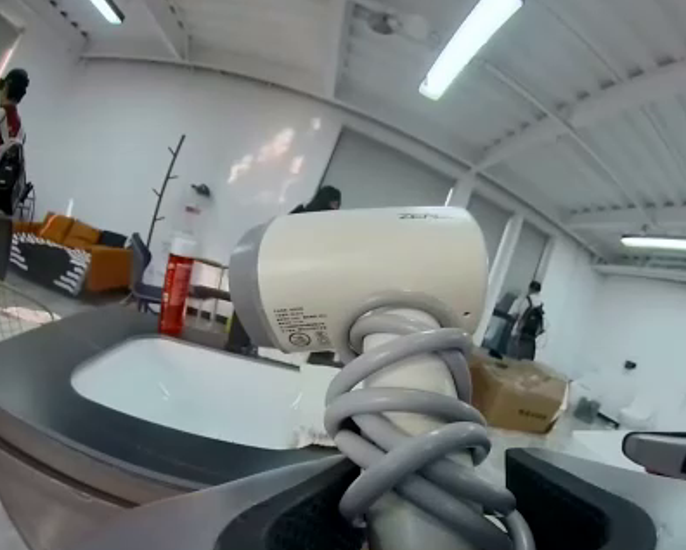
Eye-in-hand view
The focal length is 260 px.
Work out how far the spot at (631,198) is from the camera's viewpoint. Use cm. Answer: 176.2 cm
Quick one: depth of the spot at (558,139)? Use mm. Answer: 2020 mm
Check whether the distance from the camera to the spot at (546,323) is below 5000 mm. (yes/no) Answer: Yes
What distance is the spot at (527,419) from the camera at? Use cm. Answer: 188.3 cm
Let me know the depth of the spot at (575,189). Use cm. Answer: 256.8 cm
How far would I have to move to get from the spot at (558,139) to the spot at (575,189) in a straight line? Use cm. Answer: 105.4 cm
